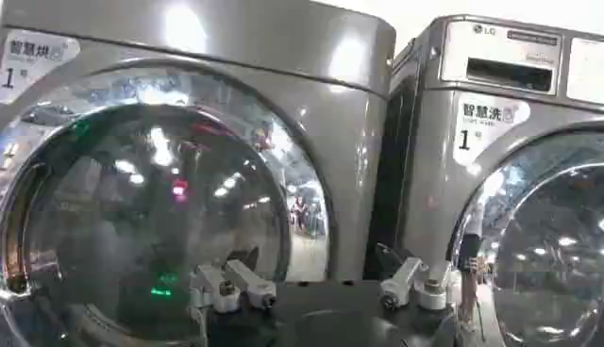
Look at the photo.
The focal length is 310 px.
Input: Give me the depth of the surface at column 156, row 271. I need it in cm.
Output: That's 56.4 centimeters.
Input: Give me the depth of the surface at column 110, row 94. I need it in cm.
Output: That's 51.0 centimeters.
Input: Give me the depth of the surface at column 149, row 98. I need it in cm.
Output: That's 51.7 centimeters.
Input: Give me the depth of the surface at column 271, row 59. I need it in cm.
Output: That's 54.2 centimeters.
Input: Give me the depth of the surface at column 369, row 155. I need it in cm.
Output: That's 57.0 centimeters.
